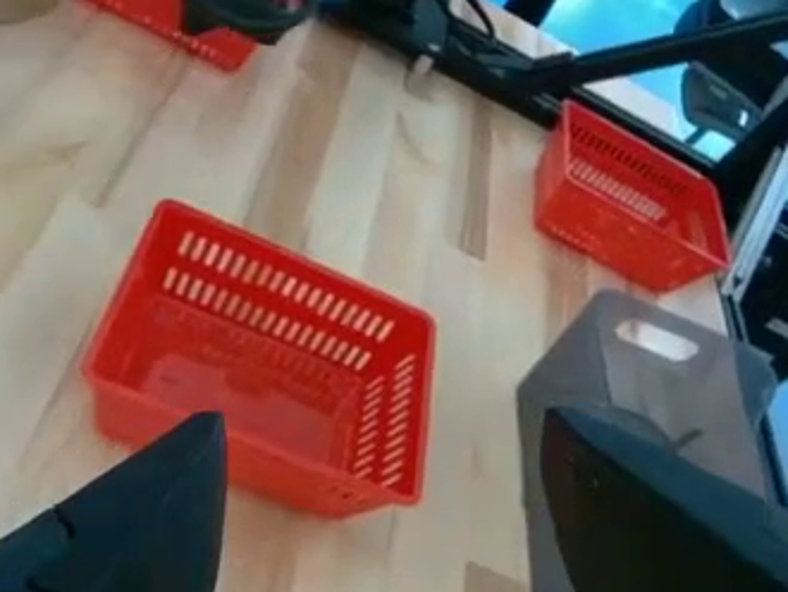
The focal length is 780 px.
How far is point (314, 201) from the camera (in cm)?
51.0
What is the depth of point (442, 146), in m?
0.618
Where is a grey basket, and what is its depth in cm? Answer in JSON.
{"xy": [696, 395], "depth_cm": 50.4}
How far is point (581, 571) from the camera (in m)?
0.093
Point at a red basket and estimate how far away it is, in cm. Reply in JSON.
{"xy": [631, 220], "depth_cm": 59.2}
